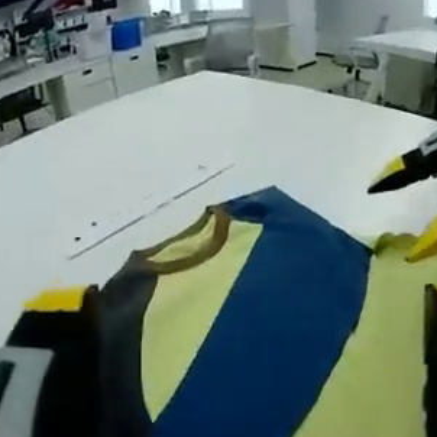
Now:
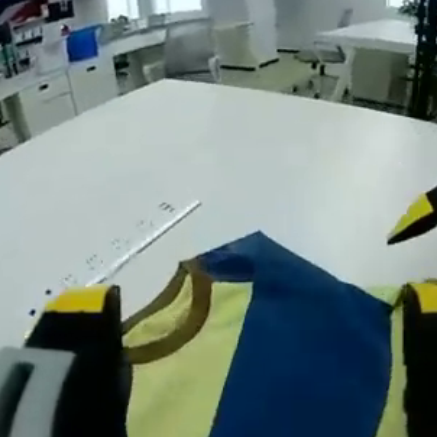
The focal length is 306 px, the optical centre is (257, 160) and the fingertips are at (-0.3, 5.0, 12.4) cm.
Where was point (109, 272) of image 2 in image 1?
[144, 214]
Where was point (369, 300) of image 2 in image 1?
[354, 243]
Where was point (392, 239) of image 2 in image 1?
[371, 189]
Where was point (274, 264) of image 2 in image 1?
[282, 210]
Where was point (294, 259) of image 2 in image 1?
[299, 208]
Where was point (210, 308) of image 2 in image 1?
[227, 239]
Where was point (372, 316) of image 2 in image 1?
[355, 255]
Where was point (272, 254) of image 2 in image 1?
[282, 203]
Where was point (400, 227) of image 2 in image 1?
[376, 180]
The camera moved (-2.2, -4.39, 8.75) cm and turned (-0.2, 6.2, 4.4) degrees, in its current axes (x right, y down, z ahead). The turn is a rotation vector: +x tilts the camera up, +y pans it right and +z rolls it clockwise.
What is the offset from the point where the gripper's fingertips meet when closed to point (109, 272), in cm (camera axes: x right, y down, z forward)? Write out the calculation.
In image 1: (144, 214)
Lens distortion: too large to triangulate
Depth ≈ 30.5 cm
Right of the camera ≈ -17.1 cm
Down from the camera ≈ 12.9 cm
Offset = (right, down, depth) − fingertips = (-17.1, 12.9, 30.5) − (-0.3, 5.0, 12.4) = (-16.8, 7.9, 18.1) cm
Between the fingers? no
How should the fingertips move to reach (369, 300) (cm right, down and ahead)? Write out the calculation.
In image 1: (354, 243)
Lens distortion: too large to triangulate
Depth ≈ 24.6 cm
Right of the camera ≈ 10.3 cm
Down from the camera ≈ 12.8 cm
Offset = (right, down, depth) − fingertips = (10.3, 12.8, 24.6) − (-0.3, 5.0, 12.4) = (10.6, 7.8, 12.2) cm
Between the fingers? no
